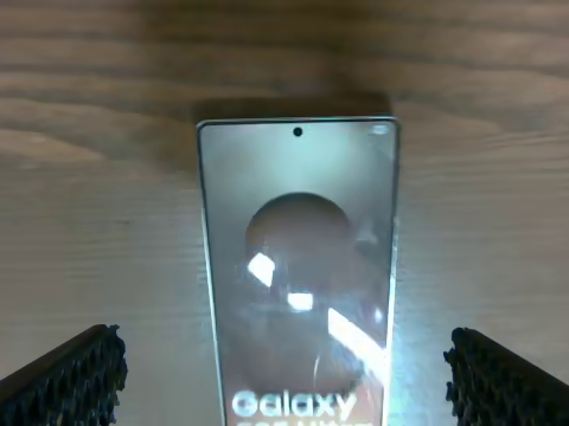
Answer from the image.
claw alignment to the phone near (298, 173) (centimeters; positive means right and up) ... (0.2, 2.1)
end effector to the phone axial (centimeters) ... 6.9
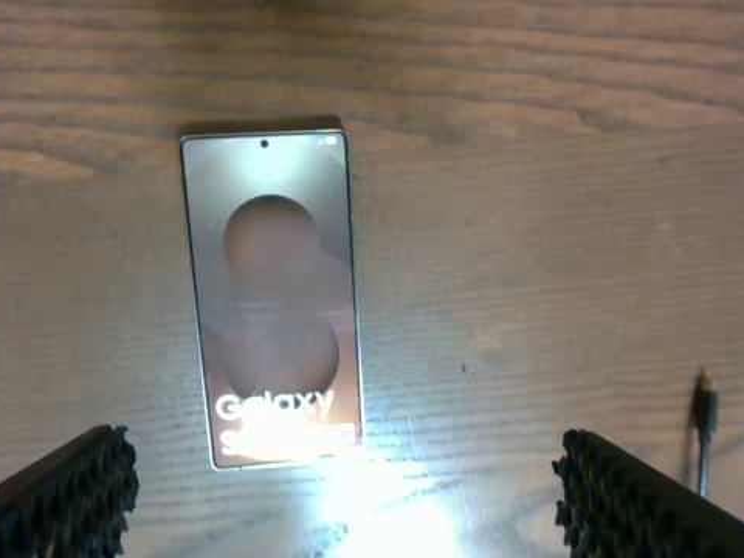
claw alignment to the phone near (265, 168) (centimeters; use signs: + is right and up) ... (-4.1, 1.7)
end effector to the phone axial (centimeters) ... 15.7
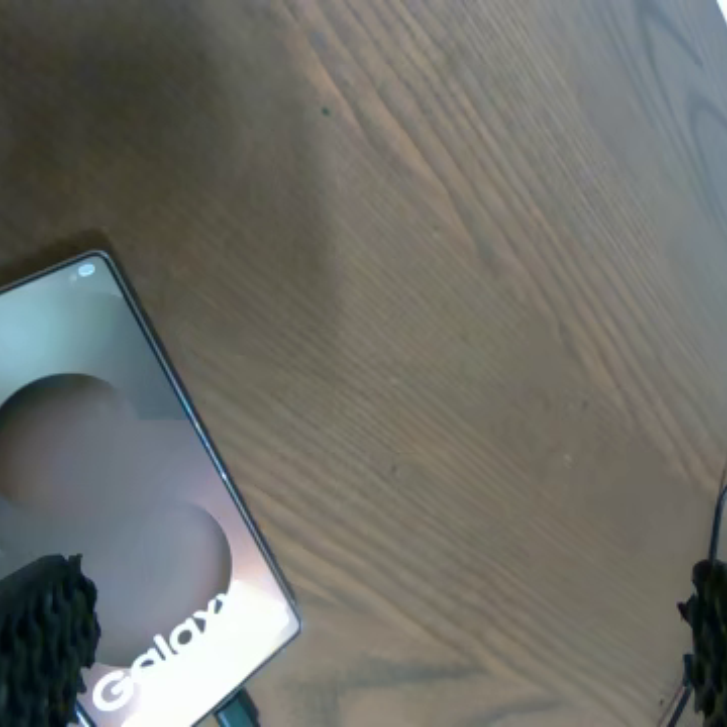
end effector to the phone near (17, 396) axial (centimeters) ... 9.8
